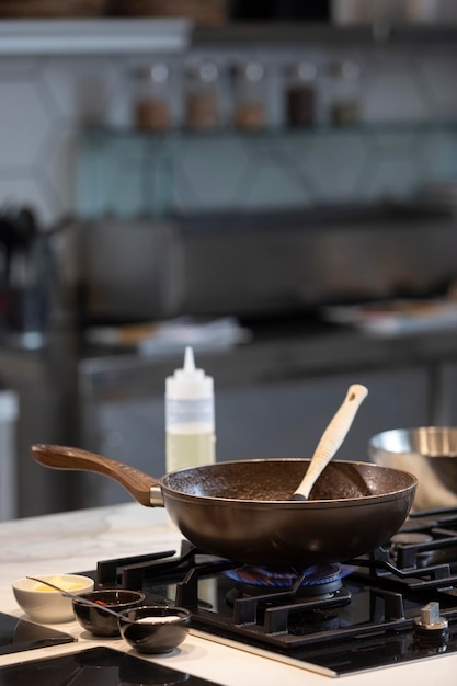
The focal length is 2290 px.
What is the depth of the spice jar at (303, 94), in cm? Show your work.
Opposite edges: (301, 62), (300, 128)
Physical size across the view ≈ 18.4 cm
Size in the image = √((301 − 300)² + (128 − 62)²) = 66 px
Depth = focal length × physical size / size in the image = 2290 × 18.4 / 66 = 638.4 cm
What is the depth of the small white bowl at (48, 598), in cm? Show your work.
Opposite edges: (12, 588), (93, 588)
Physical size across the view ≈ 8.6 cm
Size in the image = 93 − 12 = 81 px
Depth = focal length × physical size / size in the image = 2290 × 8.6 / 81 = 243.1 cm
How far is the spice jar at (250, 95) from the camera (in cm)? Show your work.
Opposite edges: (250, 62), (250, 130)
Physical size across the view ≈ 18.4 cm
Size in the image = 130 − 62 = 68 px
Depth = focal length × physical size / size in the image = 2290 × 18.4 / 68 = 619.6 cm
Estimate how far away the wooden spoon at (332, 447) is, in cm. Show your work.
Opposite edges: (363, 385), (296, 500)
Physical size across the view ≈ 15.2 cm
Size in the image = √((363 − 296)² + (500 − 385)²) = 133 px
Depth = focal length × physical size / size in the image = 2290 × 15.2 / 133 = 261.7 cm
